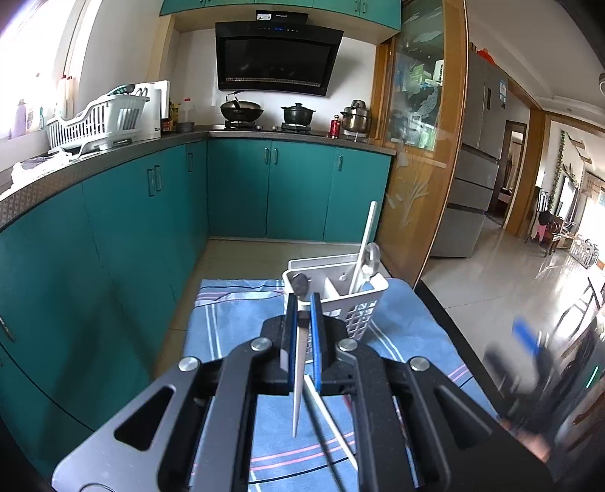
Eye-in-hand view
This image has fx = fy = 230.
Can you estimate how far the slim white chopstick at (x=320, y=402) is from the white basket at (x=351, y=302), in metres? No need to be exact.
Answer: 0.17 metres
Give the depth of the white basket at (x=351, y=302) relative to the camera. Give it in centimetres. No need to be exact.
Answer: 30 centimetres
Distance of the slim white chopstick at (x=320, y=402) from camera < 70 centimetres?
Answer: Yes
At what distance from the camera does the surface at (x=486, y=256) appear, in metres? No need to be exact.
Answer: 1.95 metres
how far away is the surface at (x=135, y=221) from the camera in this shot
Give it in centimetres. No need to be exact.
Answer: 60 centimetres
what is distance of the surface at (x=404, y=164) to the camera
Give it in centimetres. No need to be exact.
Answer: 140 centimetres
